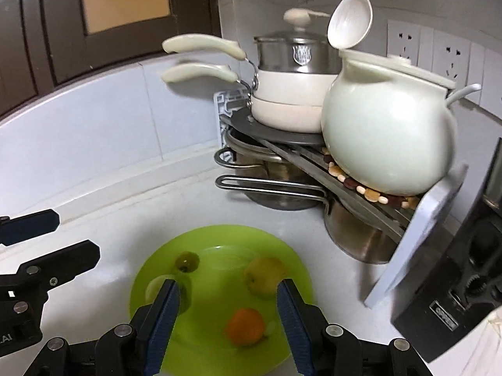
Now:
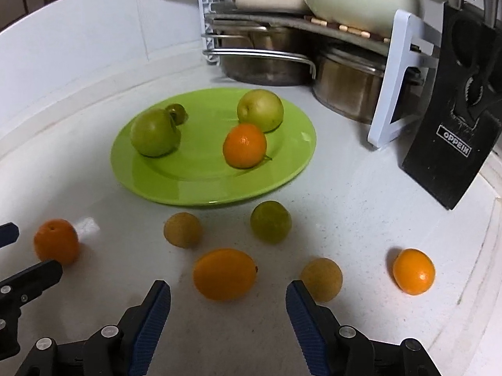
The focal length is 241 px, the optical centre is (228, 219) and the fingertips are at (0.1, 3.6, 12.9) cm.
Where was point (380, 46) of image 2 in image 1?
[393, 224]
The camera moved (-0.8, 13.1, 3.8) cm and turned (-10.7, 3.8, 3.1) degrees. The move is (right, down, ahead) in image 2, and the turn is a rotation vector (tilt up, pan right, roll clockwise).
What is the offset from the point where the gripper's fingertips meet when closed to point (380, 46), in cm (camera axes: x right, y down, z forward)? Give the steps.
Match in image 1: (393, 224)
Lens distortion: too large to triangulate
Estimated depth ≈ 15.0 cm
Right of the camera ≈ 14.5 cm
Down from the camera ≈ -16.6 cm
From the fingertips = (right, down, depth) - fingertips = (14.5, -16.6, 15.0) - (0.1, 3.6, 12.9) = (14.4, -20.2, 2.1) cm
Between the fingers? no
